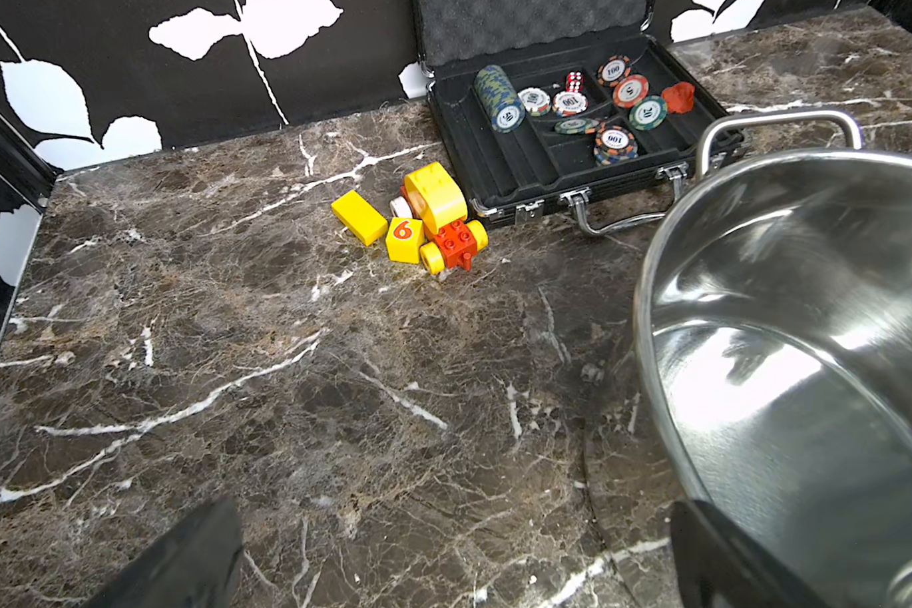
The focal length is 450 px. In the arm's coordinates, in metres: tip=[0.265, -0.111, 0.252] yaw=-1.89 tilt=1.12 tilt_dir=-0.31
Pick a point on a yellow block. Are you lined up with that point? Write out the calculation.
Yellow block: pixel (354, 212)
Going straight down, the gripper lands at: (463, 594)
Offset right in the picture ~ -0.104 m
Offset up in the picture ~ 0.295 m
Picture right, in the arm's axes = (cos(yaw), sin(yaw)) = (cos(-1.89), sin(-1.89)) = (-0.314, -0.949)
Picture up, in the arm's axes = (-sin(yaw), cos(yaw)) = (0.949, -0.314)
Move = offset right * picture right + offset up * picture up = -0.104 * (-0.314, -0.949) + 0.295 * (0.949, -0.314) = (0.313, 0.006) m
Target = tip + move = (0.265, -0.111) + (0.313, 0.006) = (0.578, -0.105) m
Distance to move = sqrt(0.313**2 + 0.006**2) = 0.313 m
Lined up (within 0.02 m)? 0.313 >= 0.02, so no
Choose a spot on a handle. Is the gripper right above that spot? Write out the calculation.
Handle: pixel (838, 118)
Going straight down, the gripper lands at: (463, 594)
Offset right in the picture ~ 0.229 m
Offset up in the picture ~ 0.209 m
Picture right, in the arm's axes = (cos(yaw), sin(yaw)) = (cos(-1.89), sin(-1.89)) = (-0.314, -0.949)
Picture up, in the arm's axes = (-sin(yaw), cos(yaw)) = (0.949, -0.314)
Move = offset right * picture right + offset up * picture up = 0.229 * (-0.314, -0.949) + 0.209 * (0.949, -0.314) = (0.126, -0.283) m
Target = tip + move = (0.265, -0.111) + (0.126, -0.283) = (0.391, -0.394) m
Distance to move = sqrt(0.126**2 + (-0.283)**2) = 0.310 m
Lined up (within 0.02 m)? 0.310 >= 0.02, so no
